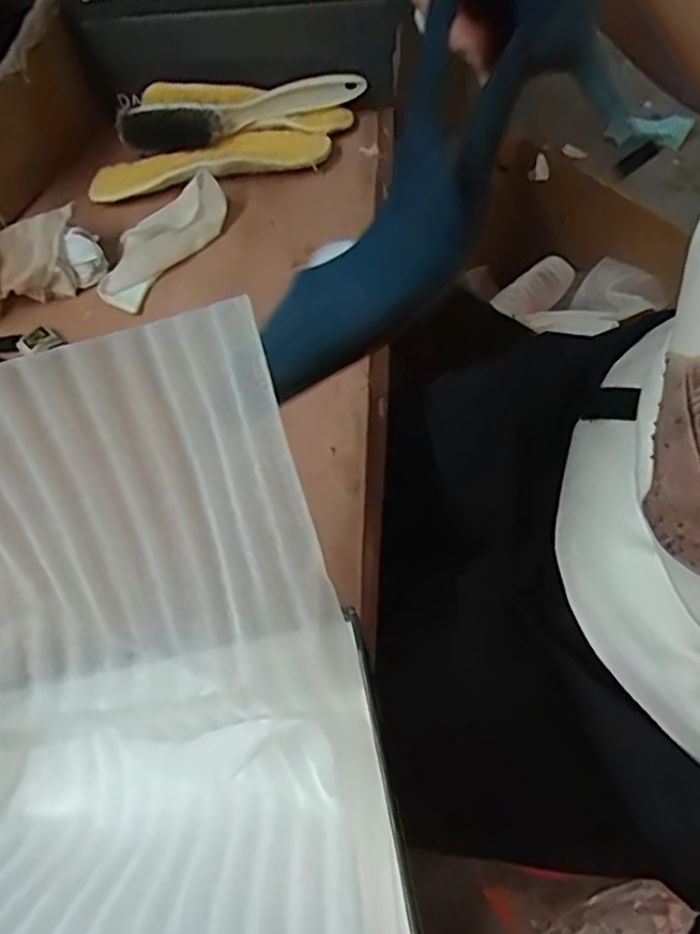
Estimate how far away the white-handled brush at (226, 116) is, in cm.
59.0
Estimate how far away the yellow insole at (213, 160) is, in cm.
57.2
